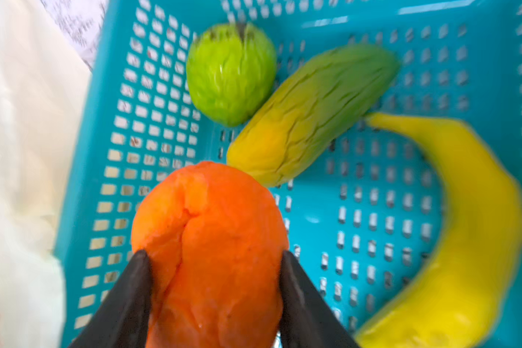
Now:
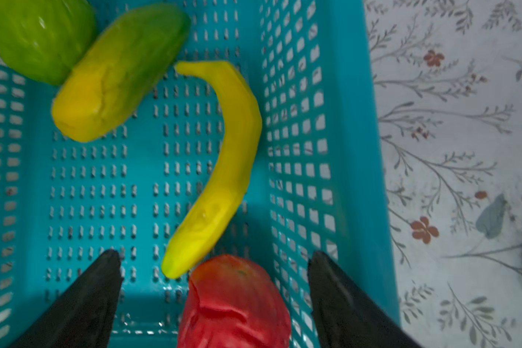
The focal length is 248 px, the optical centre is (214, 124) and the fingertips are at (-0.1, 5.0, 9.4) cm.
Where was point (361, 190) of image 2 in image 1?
out of view
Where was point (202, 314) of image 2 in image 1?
out of view
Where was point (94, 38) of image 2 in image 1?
[277, 82]
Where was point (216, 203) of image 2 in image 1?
[439, 330]
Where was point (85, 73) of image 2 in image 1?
[268, 121]
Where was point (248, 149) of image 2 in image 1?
[503, 265]
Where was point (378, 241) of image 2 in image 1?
out of view
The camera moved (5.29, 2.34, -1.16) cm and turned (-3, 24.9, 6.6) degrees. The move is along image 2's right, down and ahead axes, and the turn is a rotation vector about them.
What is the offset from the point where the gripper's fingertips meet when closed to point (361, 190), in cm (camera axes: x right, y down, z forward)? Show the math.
In image 1: out of view, so can't triangulate
Depth by eye: about 9.4 cm
Right of the camera = (x - centre x) * depth / focal length = (361 - 214) * 9.4 / 248 = 5.6 cm
Down from the camera = (y - centre y) * depth / focal length = (190 - 124) * 9.4 / 248 = 2.5 cm
Offset = (right, down, depth) - fingertips = (5.6, 2.5, 9.4) - (-0.1, 5.0, 9.4) = (5.7, -2.5, 0.0) cm
Is that point where the fingertips would close? no
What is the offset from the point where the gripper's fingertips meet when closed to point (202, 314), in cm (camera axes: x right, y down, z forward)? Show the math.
In image 1: out of view, so can't triangulate
Depth by eye: about 13.4 cm
Right of the camera: about -0.7 cm
Down from the camera: about 9.7 cm
Offset = (right, down, depth) - fingertips = (-0.7, 9.7, 13.4) - (-0.1, 5.0, 9.4) = (-0.6, 4.7, 4.0) cm
Is that point where the fingertips would close? no
